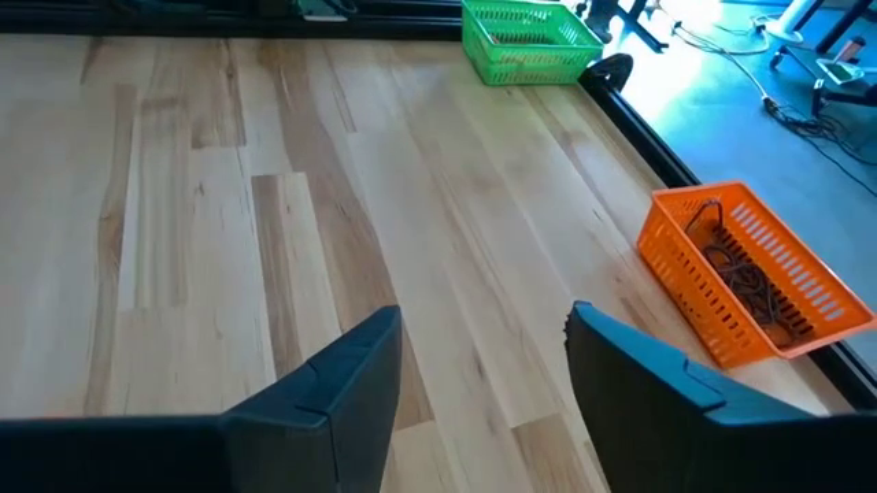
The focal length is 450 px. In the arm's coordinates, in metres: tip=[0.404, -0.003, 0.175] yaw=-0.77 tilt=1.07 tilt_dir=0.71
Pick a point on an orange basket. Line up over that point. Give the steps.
Orange basket: pixel (754, 274)
Where the gripper would land: (408, 488)
Gap right in the image ≈ 0.293 m
Gap up in the image ≈ 0.177 m
Image right, in the arm's axes = (cos(yaw), sin(yaw)) = (cos(-0.77), sin(-0.77)) = (0.718, -0.696)
Image up, in the arm's axes = (-sin(yaw), cos(yaw)) = (0.696, 0.718)
Move = gap right × image right + gap up × image up = 0.293 × (0.718, -0.696) + 0.177 × (0.696, 0.718) = (0.334, -0.077) m
Target = tip + move = (0.404, -0.003) + (0.334, -0.077) = (0.738, -0.080) m
Distance to move = √(0.334² + (-0.077)²) = 0.343 m
Lined up before the move (within 0.02 m)? 0.343 ≥ 0.02, so no
